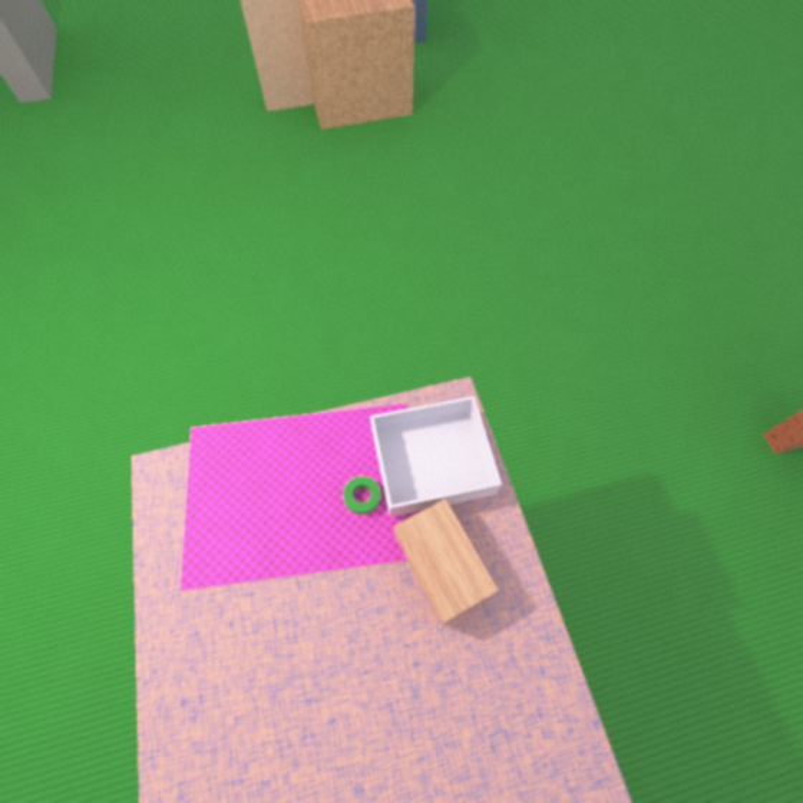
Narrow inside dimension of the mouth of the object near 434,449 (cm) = 15.9
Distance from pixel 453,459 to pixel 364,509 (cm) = 18.2
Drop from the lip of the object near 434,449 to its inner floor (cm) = 5.4
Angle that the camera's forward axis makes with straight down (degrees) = 27
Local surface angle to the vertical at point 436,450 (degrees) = 90
